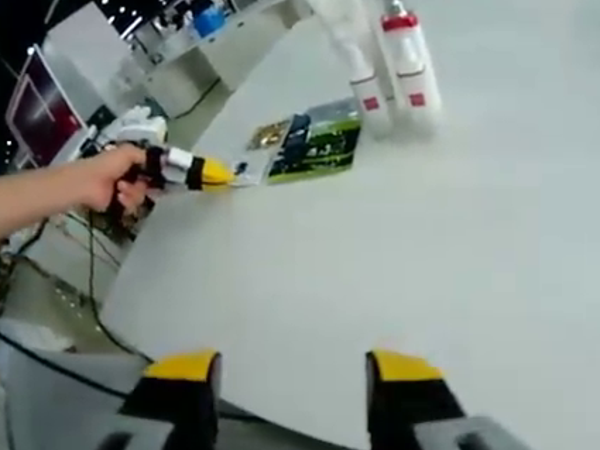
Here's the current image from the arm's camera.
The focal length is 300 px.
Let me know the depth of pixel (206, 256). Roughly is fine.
35 cm
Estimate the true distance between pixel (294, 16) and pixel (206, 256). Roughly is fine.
319 cm
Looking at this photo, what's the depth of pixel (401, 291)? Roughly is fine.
21 cm
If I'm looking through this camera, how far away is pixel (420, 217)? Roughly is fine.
24 cm
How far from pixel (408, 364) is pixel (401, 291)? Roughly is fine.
12 cm
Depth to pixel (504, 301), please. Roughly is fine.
17 cm
